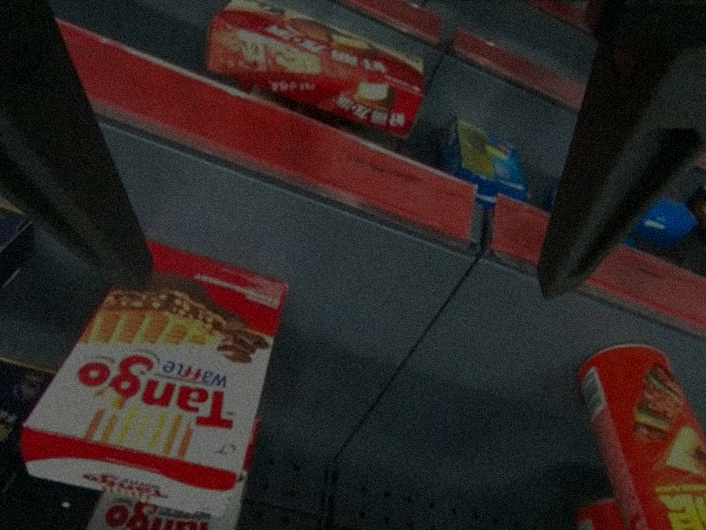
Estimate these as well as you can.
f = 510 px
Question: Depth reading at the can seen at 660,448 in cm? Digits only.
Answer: 30.0

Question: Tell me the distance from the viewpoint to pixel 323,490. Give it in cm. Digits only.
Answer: 48.2

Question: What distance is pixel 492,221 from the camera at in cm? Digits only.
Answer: 33.0

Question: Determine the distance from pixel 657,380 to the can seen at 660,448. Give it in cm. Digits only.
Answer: 5.3

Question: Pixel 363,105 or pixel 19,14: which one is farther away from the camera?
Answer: pixel 363,105

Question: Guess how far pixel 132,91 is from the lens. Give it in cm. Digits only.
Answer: 28.9

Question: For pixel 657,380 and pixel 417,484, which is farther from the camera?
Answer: pixel 417,484

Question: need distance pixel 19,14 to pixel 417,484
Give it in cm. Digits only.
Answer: 51.9

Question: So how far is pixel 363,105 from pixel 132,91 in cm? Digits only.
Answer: 33.7

